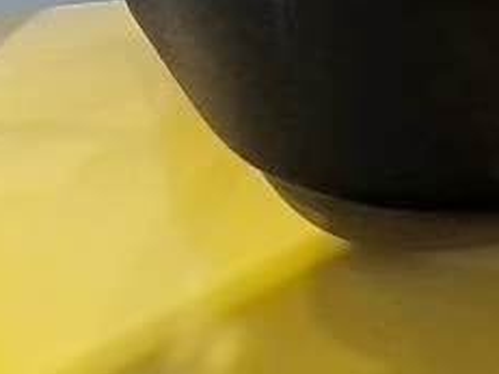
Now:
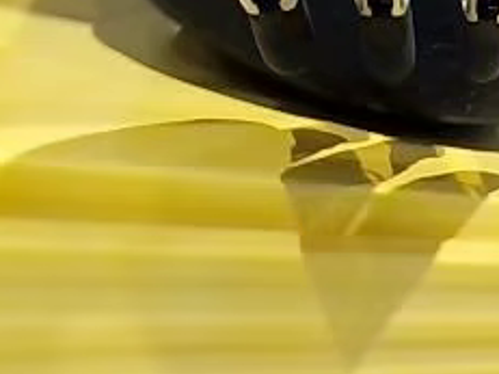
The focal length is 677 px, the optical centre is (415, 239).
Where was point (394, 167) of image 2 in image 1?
moved
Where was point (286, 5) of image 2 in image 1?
moved
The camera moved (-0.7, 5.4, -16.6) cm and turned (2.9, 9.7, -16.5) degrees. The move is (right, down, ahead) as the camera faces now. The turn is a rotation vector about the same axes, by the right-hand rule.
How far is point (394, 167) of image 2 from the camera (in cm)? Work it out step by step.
Match in image 1: it moved, so can't triangulate
Depth by eye: about 13.8 cm
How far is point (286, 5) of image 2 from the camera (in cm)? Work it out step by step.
Match in image 1: it moved, so can't triangulate
Depth by eye: about 14.1 cm
